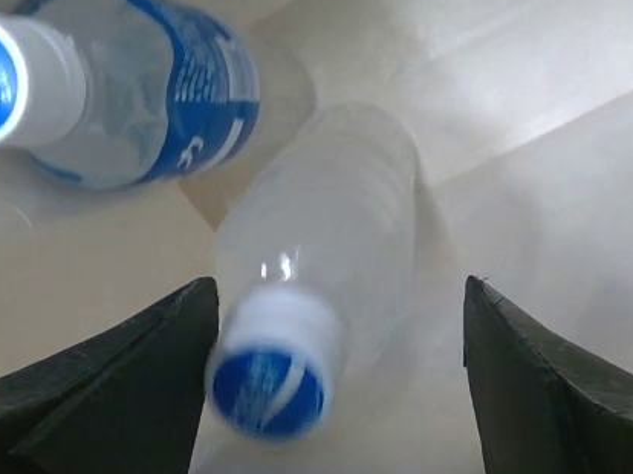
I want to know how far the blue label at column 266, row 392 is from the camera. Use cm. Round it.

roughly 12 cm

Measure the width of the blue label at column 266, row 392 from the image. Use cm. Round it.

roughly 2 cm

